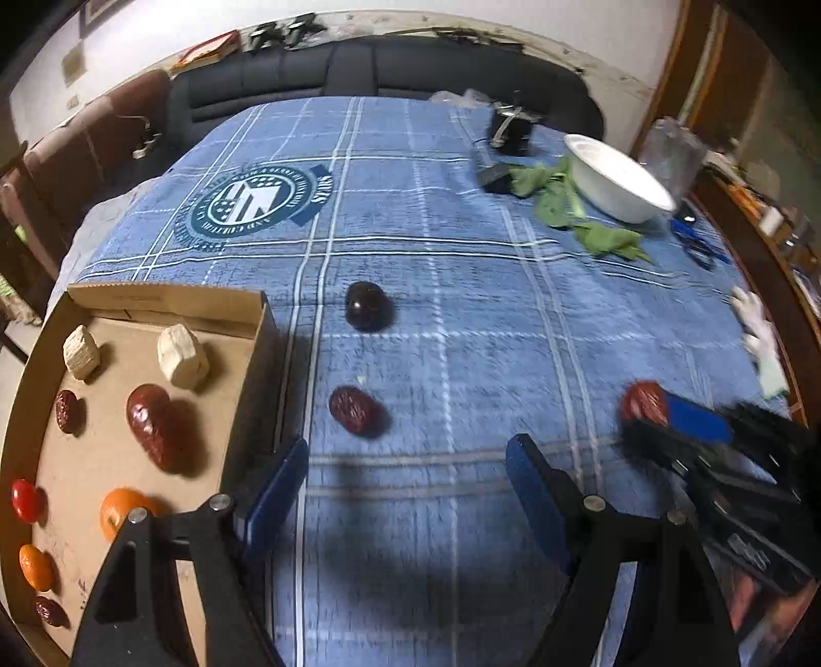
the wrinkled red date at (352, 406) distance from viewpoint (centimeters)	13.8
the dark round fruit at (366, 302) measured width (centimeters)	2.5
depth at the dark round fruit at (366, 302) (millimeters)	164
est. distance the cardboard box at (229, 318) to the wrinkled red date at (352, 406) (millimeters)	81
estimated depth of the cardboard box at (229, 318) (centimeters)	14.7
